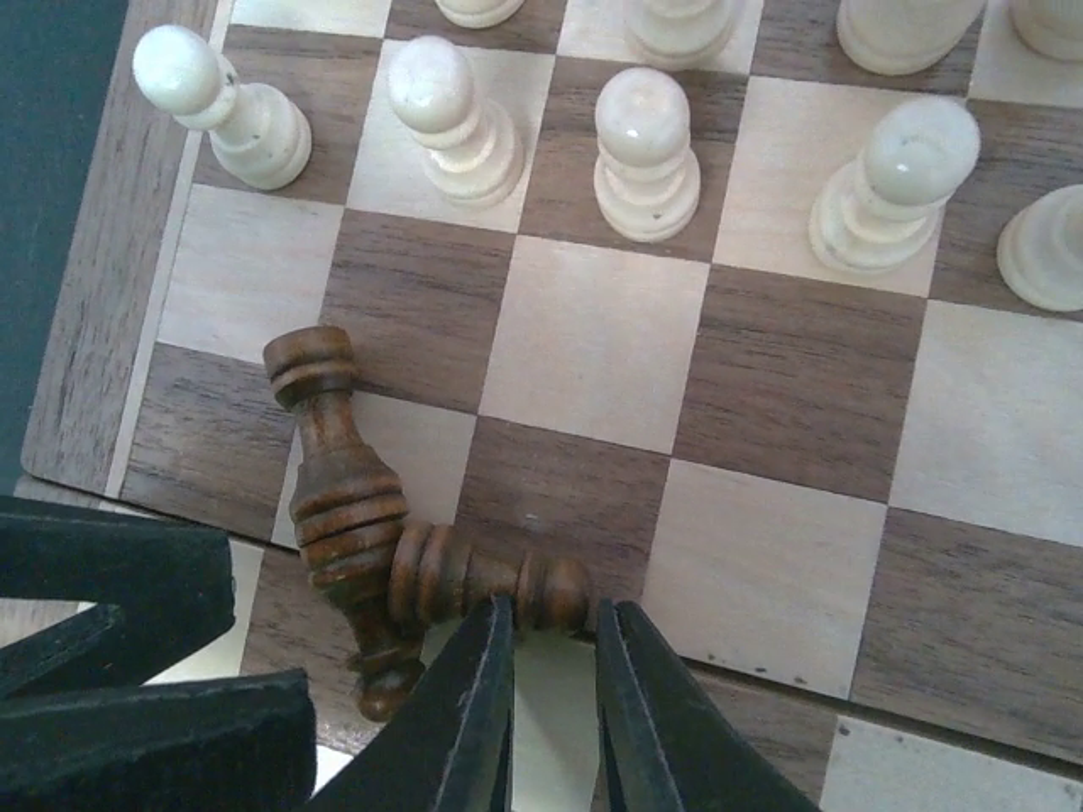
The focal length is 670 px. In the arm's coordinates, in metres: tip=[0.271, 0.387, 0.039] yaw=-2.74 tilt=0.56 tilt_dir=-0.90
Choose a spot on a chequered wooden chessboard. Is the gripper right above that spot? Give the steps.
Chequered wooden chessboard: at (809, 460)
Going straight down, the gripper lands at: (553, 638)
Gap right in the image ≈ 0.037 m
Gap up in the image ≈ 0.026 m
Image right, in the arm's axes = (cos(yaw), sin(yaw)) = (cos(-2.74), sin(-2.74)) = (-0.920, -0.391)
Image up, in the arm's axes = (-sin(yaw), cos(yaw)) = (0.391, -0.920)
Move = gap right · image right + gap up · image up = 0.037 · (-0.920, -0.391) + 0.026 · (0.391, -0.920) = (-0.024, -0.038) m
Goal = tip + move = (0.271, 0.387) + (-0.024, -0.038) = (0.247, 0.349) m
Distance to move = √((-0.024)² + (-0.038)²) = 0.045 m
Lined up (within 0.02 m)? 0.045 ≥ 0.02, so no
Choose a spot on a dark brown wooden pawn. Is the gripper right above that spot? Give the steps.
Dark brown wooden pawn: at (396, 574)
Going straight down, the gripper lands at: (553, 638)
Gap right in the image ≈ -0.020 m
Gap up in the image ≈ 0.010 m
Image right, in the arm's axes = (cos(yaw), sin(yaw)) = (cos(-2.74), sin(-2.74)) = (-0.920, -0.391)
Image up, in the arm's axes = (-sin(yaw), cos(yaw)) = (0.391, -0.920)
Move = gap right · image right + gap up · image up = -0.020 · (-0.920, -0.391) + 0.010 · (0.391, -0.920) = (0.022, -0.001) m
Goal = tip + move = (0.271, 0.387) + (0.022, -0.001) = (0.293, 0.386) m
Distance to move = √(0.022² + (-0.001)²) = 0.022 m
Lined up (within 0.02 m)? 0.022 ≥ 0.02, so no
